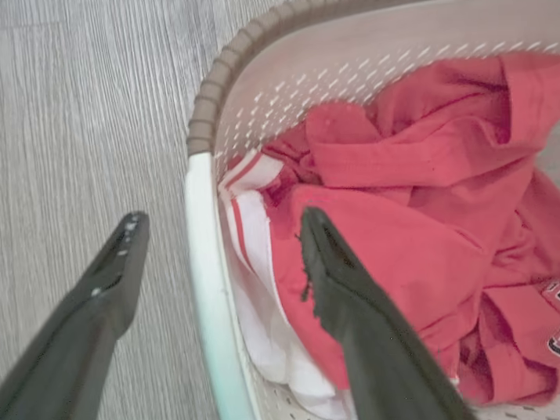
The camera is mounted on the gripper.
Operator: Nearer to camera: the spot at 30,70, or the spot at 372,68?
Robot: spot at 372,68
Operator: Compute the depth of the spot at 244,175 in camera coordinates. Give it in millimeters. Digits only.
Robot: 228
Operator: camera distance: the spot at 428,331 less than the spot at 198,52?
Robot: Yes.
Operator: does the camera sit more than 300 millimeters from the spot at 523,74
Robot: No.
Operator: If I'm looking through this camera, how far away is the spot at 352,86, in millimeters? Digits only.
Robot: 236
